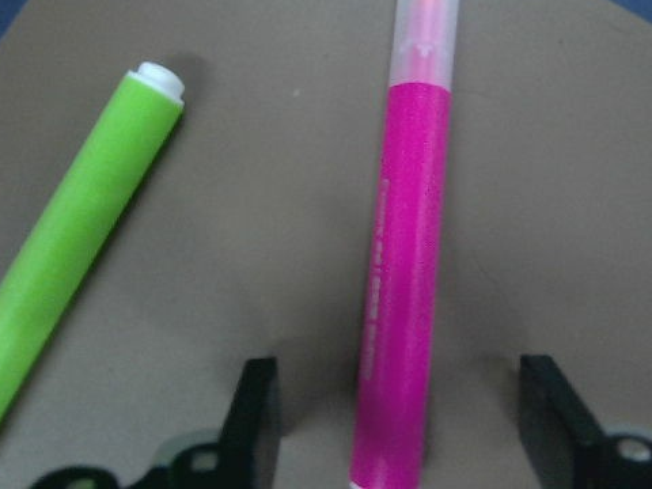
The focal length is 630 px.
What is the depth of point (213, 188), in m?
0.159
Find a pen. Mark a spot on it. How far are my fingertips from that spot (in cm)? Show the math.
Where the fingertips would meet: pixel (396, 390), depth ~ 16.0 cm
Pen: pixel (400, 288), depth ~ 14.5 cm
Forward = object depth - fingertip depth = 14.5 - 16.0 = -1.5 cm
Right of the fingertips ~ 0.0 cm
Down from the fingertips ~ -2.9 cm
Distance = sqrt(forward**2 + right**2 + down**2) = sqrt((-1.5)**2 + 0.0**2 + (-2.9)**2) = 3.3 cm
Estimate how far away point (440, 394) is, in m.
0.153
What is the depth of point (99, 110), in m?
0.162
